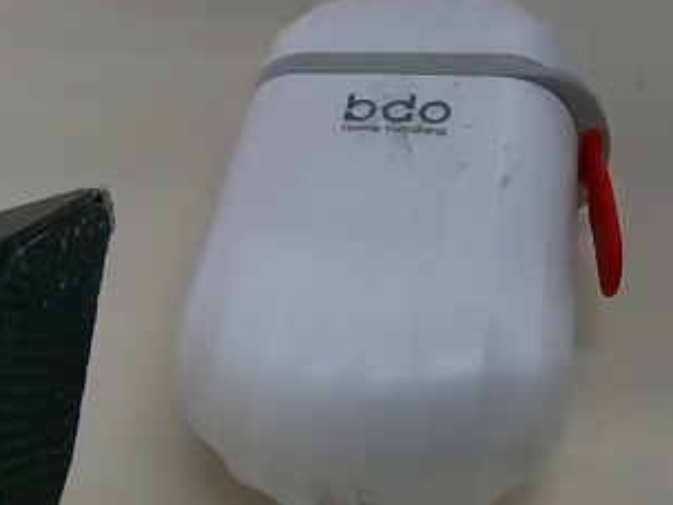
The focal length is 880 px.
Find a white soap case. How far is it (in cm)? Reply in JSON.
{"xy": [381, 313], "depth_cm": 12.6}
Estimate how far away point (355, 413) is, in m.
0.120
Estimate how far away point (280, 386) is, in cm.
12.3
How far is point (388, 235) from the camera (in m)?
0.136
